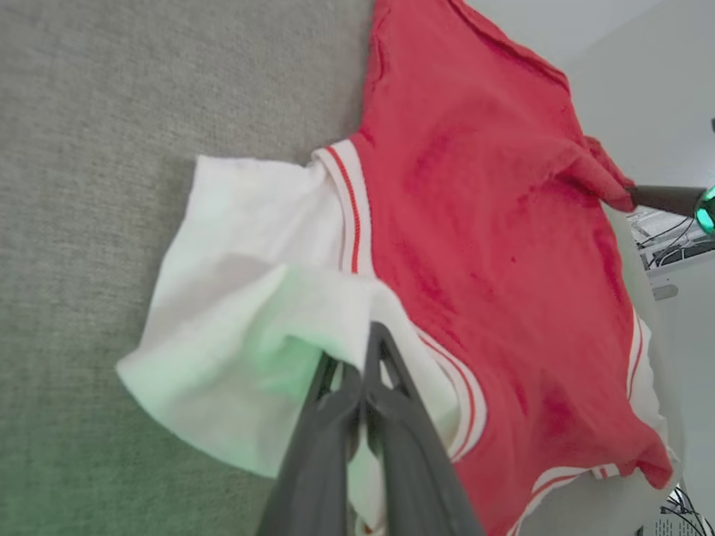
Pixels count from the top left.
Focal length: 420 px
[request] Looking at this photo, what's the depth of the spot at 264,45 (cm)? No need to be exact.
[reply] 17 centimetres
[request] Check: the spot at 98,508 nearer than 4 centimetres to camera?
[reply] no
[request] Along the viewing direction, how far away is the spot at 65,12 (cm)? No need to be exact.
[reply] 12 centimetres
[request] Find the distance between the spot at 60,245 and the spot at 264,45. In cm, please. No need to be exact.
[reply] 11 centimetres
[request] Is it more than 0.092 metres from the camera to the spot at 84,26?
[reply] yes
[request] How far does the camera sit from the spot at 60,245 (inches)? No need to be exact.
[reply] 4 inches
